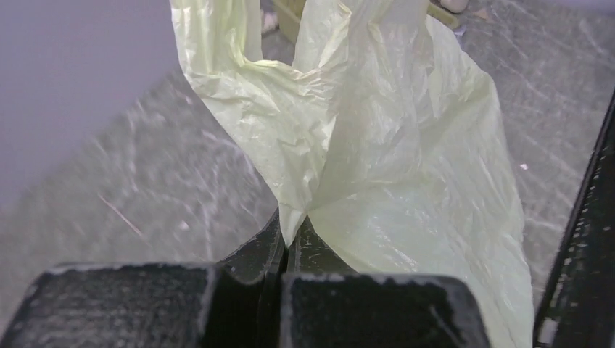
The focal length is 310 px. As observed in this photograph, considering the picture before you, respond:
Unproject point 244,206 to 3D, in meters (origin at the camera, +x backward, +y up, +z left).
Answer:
(-0.461, -0.046, 0.091)

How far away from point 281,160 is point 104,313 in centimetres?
7.5

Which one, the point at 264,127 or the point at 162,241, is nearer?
the point at 264,127

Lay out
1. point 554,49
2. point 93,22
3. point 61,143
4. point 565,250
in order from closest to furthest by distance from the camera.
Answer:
1. point 565,250
2. point 93,22
3. point 61,143
4. point 554,49

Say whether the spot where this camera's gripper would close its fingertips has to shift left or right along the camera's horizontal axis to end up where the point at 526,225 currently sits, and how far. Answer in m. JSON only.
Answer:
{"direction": "right", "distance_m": 0.298}

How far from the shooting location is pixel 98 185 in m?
0.502

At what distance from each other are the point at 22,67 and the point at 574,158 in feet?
2.646

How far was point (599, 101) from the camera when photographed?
50.3 cm

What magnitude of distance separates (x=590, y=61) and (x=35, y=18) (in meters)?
0.884

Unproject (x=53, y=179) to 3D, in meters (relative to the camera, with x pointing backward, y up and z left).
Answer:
(-0.516, -0.006, 0.423)

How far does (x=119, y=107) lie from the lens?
1.898 feet

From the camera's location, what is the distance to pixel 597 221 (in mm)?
404

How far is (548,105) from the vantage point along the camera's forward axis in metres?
0.508

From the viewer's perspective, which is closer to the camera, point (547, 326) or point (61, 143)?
point (547, 326)

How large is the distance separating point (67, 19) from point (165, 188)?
28.4 centimetres

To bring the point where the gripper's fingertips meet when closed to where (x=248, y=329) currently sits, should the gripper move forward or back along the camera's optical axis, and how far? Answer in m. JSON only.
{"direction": "back", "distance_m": 0.096}

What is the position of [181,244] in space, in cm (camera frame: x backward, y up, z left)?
(-43.8, -9.7, 17.6)

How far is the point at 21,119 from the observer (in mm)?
465

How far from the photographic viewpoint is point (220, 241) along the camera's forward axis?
1.430 feet

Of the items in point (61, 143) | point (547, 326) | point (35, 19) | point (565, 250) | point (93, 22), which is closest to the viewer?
point (547, 326)

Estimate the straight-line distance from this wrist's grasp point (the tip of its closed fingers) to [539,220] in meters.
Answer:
0.415

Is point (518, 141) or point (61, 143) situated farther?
point (61, 143)

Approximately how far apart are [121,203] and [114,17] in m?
0.302

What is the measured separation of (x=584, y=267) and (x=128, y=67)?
2.457 feet

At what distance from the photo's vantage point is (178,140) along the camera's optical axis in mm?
537

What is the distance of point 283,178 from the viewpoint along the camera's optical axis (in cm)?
10.3

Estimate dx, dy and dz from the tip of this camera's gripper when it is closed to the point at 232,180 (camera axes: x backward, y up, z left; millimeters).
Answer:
(-336, 10, 109)
